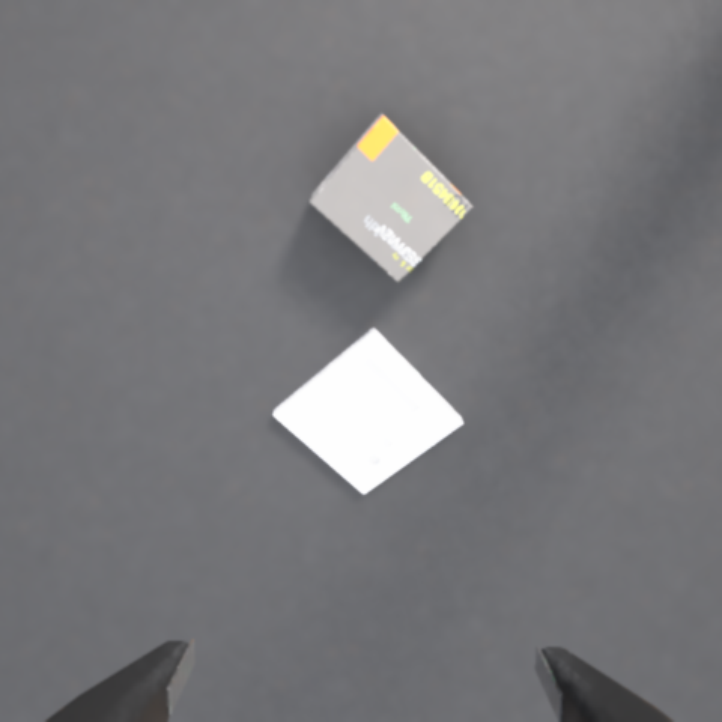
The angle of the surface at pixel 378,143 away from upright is 90°.
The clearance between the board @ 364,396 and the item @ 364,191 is 5.2 centimetres.
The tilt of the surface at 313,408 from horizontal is 0°.
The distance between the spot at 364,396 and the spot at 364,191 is 17.2 centimetres.
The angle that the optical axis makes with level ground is 63°.
